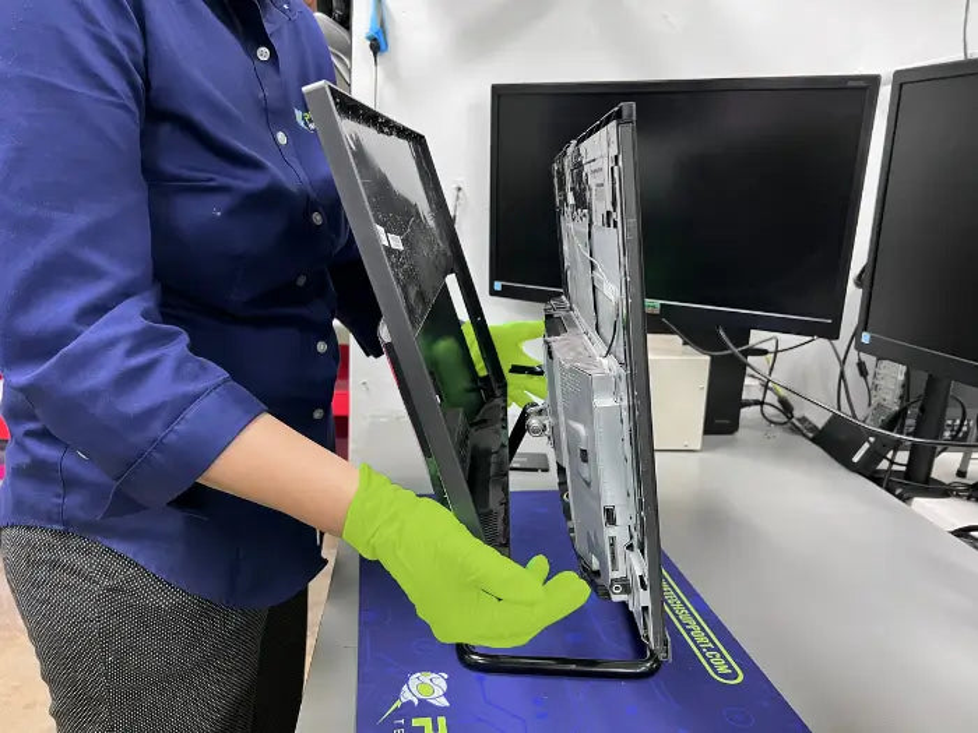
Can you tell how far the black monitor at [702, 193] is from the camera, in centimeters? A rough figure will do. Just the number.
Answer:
119
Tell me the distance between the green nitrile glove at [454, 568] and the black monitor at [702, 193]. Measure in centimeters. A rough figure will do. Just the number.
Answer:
67
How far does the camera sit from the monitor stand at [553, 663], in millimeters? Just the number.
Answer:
779
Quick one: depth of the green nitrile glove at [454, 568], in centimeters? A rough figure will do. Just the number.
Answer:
70
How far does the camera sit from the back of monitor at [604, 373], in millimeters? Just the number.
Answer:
730
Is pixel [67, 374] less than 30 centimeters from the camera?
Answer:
No.
